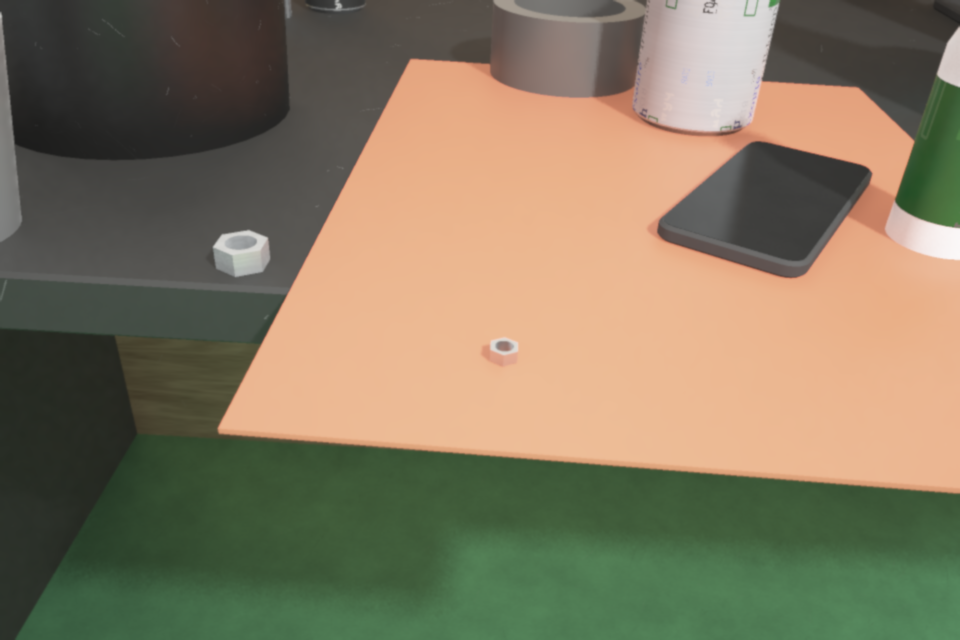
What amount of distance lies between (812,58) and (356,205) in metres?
0.454

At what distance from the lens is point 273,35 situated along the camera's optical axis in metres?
0.461

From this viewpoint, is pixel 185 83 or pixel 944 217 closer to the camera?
pixel 944 217

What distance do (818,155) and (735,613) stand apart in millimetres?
765

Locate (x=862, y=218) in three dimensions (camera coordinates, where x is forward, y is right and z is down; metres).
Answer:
(0.406, 0.187, -0.050)

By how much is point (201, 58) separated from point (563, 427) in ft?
0.936

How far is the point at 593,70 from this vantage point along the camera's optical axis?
0.540 meters

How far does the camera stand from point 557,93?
547 mm

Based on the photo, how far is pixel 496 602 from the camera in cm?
104.7

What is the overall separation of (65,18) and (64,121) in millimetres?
53

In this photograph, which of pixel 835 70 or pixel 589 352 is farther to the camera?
pixel 835 70

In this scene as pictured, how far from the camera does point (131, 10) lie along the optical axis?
0.394m

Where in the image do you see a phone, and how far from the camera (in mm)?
[768, 208], 391 mm

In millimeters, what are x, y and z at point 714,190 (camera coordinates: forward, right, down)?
(407, 115, -63)

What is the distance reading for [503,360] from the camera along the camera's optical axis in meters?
0.287

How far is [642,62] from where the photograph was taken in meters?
0.499

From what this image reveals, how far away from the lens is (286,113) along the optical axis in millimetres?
500

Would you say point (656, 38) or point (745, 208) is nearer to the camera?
point (745, 208)
